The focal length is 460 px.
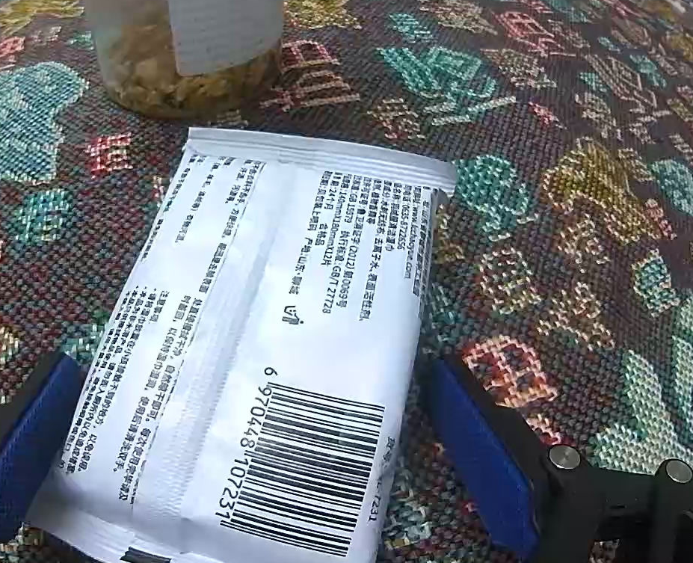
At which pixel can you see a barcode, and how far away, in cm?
[309,470], 8.7 cm

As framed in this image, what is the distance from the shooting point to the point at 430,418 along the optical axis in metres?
0.12

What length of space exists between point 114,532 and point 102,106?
16.4 centimetres

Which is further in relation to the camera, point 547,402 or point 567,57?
point 567,57

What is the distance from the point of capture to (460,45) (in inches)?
8.90

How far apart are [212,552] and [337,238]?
0.08 meters

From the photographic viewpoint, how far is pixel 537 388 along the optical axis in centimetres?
12.7

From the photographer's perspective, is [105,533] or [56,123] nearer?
[105,533]

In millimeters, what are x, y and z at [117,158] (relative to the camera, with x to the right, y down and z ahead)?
(-83, -44, 150)

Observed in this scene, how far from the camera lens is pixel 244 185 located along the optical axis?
12.0cm

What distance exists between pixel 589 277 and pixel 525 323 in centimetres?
3.7

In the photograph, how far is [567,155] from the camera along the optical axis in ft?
0.59

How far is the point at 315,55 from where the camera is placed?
0.20m

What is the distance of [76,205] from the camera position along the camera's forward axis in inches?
5.36

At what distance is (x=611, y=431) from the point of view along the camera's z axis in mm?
122

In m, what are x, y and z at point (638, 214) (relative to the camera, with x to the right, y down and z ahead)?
(0.128, -0.024, 0.170)

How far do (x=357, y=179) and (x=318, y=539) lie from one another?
0.289 ft

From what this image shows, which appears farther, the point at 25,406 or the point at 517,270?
the point at 517,270
